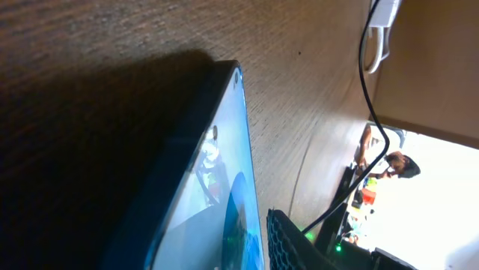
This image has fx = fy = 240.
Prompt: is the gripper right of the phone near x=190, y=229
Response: yes

